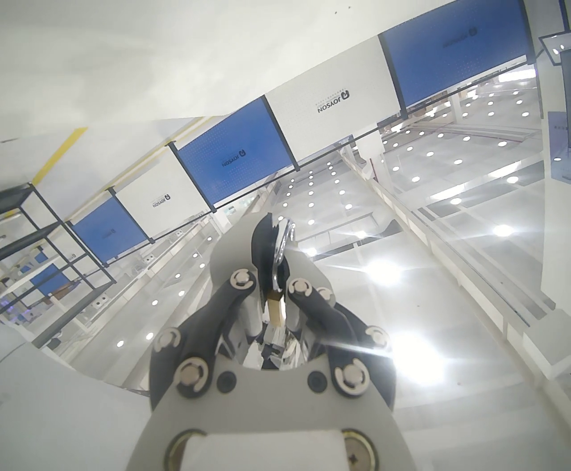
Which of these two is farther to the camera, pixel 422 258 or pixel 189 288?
pixel 189 288

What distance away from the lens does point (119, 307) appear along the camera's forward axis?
7.098m

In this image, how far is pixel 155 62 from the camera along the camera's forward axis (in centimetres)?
16.1

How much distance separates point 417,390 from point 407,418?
560 mm

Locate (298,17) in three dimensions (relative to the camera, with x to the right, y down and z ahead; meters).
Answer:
(0.021, -0.212, 0.195)

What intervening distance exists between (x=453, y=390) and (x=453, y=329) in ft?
3.974

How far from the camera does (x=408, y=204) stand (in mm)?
7046

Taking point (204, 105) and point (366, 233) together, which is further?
point (366, 233)

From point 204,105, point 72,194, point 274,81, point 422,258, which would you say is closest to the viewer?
point 204,105

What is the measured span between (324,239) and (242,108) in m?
6.397

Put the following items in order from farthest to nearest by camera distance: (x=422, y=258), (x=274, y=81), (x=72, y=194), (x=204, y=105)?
(x=422, y=258), (x=72, y=194), (x=274, y=81), (x=204, y=105)

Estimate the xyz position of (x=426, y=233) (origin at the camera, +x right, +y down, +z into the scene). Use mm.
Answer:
(4271, -43, 5992)

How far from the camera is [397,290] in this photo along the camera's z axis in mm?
5766

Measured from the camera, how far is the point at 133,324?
6827 millimetres

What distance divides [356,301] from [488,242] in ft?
11.332

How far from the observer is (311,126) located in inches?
106.80

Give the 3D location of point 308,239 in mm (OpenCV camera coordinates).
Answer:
(1235, 185, 8526)

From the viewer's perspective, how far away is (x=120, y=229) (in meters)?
3.990

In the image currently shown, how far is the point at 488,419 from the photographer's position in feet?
10.001

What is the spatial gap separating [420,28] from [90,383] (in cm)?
354.9

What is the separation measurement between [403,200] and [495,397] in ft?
18.446

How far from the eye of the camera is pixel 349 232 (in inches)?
327.55

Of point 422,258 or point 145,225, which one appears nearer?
point 145,225
